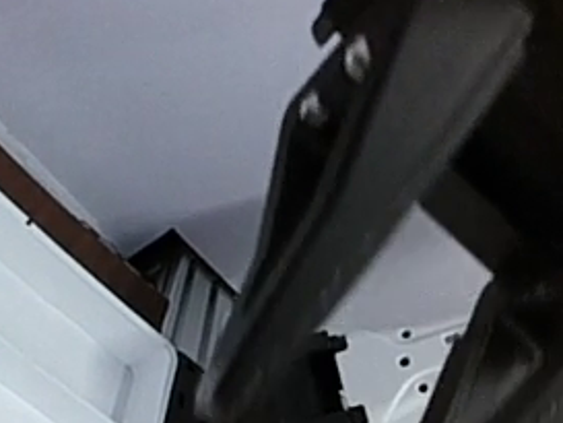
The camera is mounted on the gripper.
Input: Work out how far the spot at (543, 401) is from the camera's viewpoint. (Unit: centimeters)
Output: It's about 10.0cm away.
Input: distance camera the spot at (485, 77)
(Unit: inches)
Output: Estimated at 3.9in.
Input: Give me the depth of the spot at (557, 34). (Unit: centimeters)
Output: It's roughly 10.7cm from the lens.
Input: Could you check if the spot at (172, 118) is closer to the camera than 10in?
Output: no
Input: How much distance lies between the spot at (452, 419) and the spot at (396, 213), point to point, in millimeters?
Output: 45mm or so.
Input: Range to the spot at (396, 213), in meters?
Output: Estimated at 0.097m.
